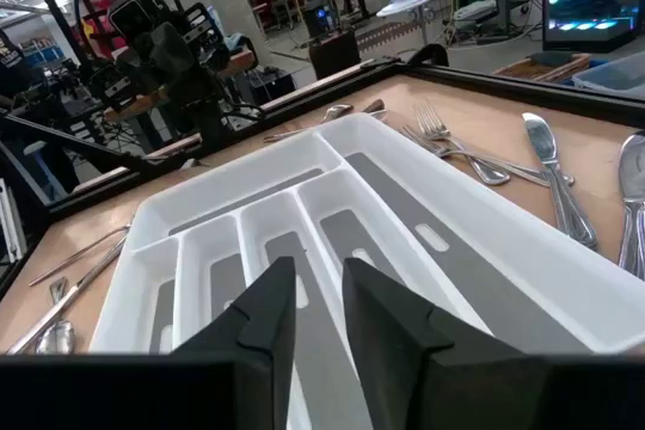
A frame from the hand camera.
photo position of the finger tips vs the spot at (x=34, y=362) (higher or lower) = higher
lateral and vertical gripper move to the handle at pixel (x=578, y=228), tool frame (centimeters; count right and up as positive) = (19.8, -4.9)
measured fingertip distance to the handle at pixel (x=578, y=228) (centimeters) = 25.6
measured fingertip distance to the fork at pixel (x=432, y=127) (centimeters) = 42.9
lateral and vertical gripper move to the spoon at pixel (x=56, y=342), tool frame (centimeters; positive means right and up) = (-22.3, -18.4)
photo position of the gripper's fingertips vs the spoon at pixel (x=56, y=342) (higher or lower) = higher
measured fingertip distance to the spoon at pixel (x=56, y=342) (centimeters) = 35.2
